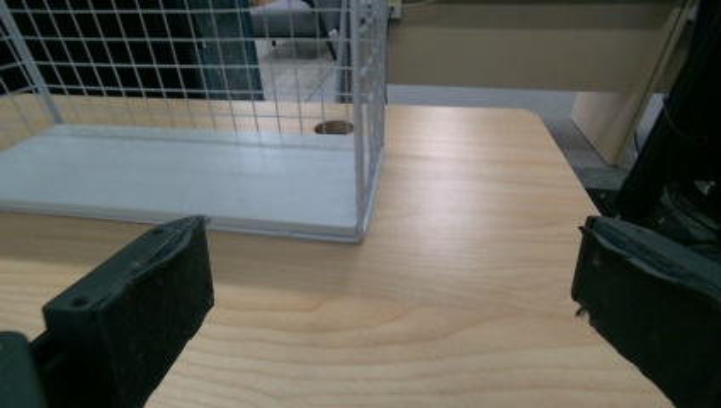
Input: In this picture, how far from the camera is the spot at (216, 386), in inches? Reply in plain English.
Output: The camera is separated from the spot at (216, 386) by 7.4 in.
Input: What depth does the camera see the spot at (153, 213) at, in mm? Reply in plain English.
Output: In this image, the depth of the spot at (153, 213) is roughly 292 mm.
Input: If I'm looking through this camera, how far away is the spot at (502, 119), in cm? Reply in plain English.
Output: From the viewpoint of this photo, the spot at (502, 119) is 44.0 cm away.
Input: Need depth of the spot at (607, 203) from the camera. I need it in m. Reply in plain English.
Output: The distance between the lens and the spot at (607, 203) is 1.363 m.
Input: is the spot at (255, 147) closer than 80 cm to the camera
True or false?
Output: true
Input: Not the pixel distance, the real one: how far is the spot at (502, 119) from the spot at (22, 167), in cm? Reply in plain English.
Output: As the crow flies, the spot at (502, 119) to the spot at (22, 167) is 52.2 cm.
